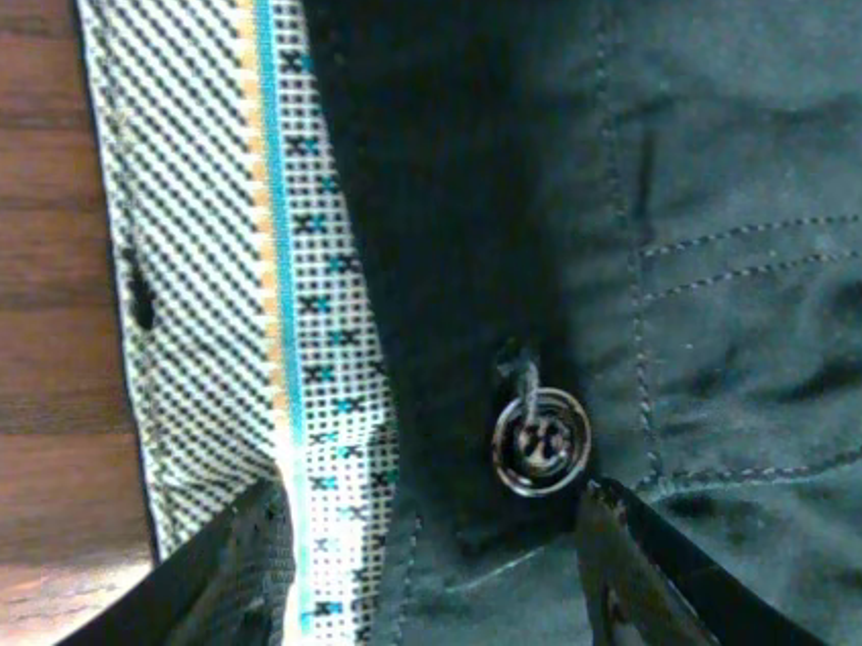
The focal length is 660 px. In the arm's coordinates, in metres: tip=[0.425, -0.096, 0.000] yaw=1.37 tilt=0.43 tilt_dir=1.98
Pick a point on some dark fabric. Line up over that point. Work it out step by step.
Dark fabric: pixel (706, 125)
Where the gripper would land: (418, 493)
Offset right in the picture ~ 0.051 m
Offset up in the picture ~ 0.055 m
Picture right, in the arm's axes = (cos(yaw), sin(yaw)) = (cos(1.37), sin(1.37)) = (0.199, 0.980)
Picture up, in the arm's axes = (-sin(yaw), cos(yaw)) = (-0.980, 0.199)
Move = offset right * picture right + offset up * picture up = 0.051 * (0.199, 0.980) + 0.055 * (-0.980, 0.199) = (-0.044, 0.061) m
New position = tip + move = (0.425, -0.096) + (-0.044, 0.061) = (0.381, -0.035) m
Length of the move = sqrt((-0.044)**2 + 0.061**2) = 0.075 m
Already lined up (within 0.02 m)? 0.075 >= 0.02, so no
